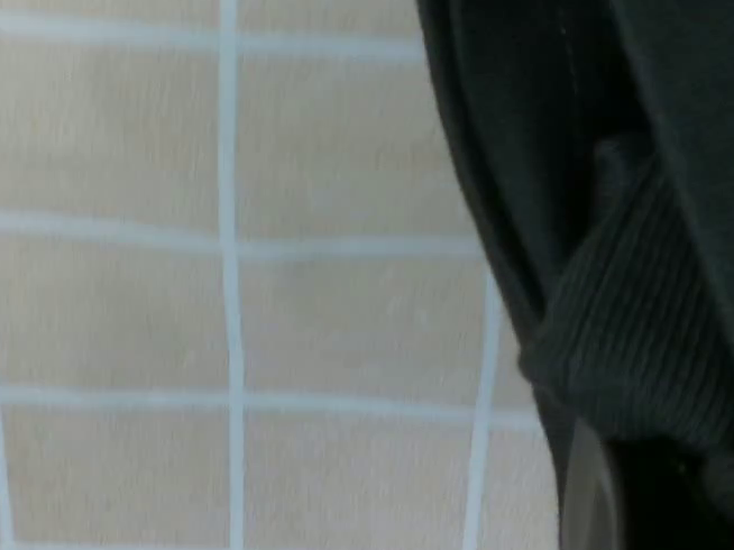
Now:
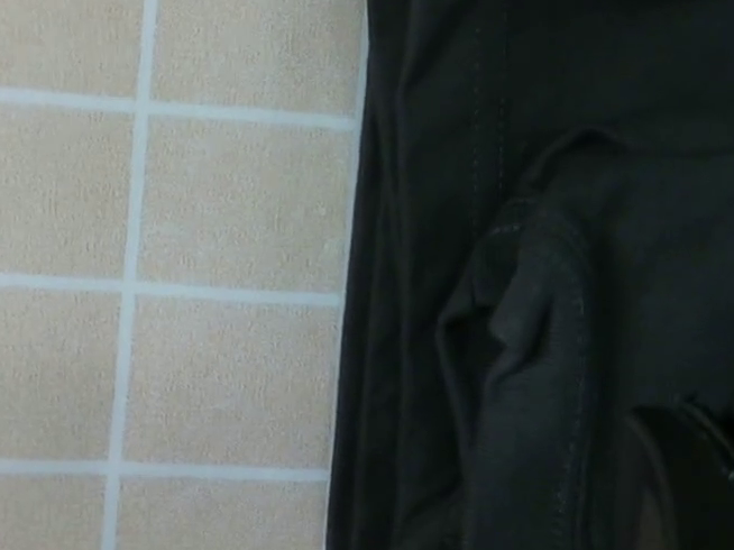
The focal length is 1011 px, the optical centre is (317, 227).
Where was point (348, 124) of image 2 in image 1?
out of view
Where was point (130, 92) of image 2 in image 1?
out of view
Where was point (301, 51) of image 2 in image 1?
out of view
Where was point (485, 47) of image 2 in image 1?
out of view
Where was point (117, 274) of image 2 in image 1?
out of view
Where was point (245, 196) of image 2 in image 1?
out of view
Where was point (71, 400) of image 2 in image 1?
out of view
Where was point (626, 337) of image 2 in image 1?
out of view
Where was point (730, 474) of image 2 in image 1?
on the gripper
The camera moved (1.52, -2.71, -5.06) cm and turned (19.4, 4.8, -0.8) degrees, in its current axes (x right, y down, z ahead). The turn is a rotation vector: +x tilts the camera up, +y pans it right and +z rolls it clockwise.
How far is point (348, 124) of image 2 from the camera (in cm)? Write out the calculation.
In image 1: out of view, so can't triangulate
Estimated depth ≈ 22.1 cm
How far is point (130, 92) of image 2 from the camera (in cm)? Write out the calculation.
In image 1: out of view, so can't triangulate
Estimated depth ≈ 21.6 cm
